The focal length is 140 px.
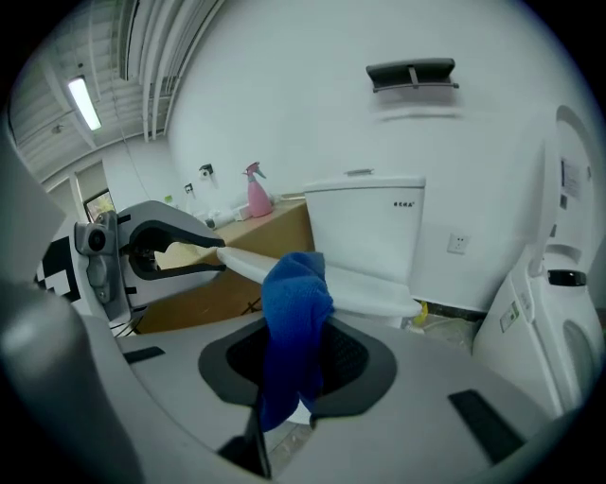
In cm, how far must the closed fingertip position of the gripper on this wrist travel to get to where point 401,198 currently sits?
35.5

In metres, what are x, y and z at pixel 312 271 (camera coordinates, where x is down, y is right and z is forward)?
(0.023, 0.007, 0.104)

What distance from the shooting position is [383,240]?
38.0 cm

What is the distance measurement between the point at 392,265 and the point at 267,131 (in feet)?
3.038

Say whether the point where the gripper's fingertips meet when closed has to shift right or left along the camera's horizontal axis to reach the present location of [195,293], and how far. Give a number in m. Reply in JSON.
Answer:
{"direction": "left", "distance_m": 0.239}

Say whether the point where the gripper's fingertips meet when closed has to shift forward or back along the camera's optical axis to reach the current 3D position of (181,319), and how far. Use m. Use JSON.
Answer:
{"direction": "forward", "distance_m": 0.140}

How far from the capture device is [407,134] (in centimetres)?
37.9

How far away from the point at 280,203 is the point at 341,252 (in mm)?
363

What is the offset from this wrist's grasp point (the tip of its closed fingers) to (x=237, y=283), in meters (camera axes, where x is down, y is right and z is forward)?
(0.062, -0.173, 0.260)

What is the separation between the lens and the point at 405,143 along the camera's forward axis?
39.9 cm

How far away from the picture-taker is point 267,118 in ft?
2.202

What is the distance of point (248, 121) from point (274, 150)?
0.318 m

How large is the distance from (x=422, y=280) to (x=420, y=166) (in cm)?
52.5

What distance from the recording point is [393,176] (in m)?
0.300

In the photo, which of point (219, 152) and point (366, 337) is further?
point (219, 152)

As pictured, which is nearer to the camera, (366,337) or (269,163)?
(366,337)

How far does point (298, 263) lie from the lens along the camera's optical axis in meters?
0.103

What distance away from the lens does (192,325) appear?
26.8cm

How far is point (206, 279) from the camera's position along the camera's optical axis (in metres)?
0.116

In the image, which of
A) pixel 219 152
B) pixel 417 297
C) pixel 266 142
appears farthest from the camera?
pixel 219 152

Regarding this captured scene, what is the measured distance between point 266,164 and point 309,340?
972 millimetres

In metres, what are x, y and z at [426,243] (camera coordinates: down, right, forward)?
(0.010, 0.534, 0.509)

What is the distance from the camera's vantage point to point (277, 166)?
31.44 inches

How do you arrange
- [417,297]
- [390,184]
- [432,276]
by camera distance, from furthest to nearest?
[417,297] > [432,276] > [390,184]

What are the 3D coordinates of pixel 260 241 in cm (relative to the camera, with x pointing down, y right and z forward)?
(0.1, -12.2, 41.0)

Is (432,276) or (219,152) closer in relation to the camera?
(432,276)

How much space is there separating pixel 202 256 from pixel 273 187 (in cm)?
73.0
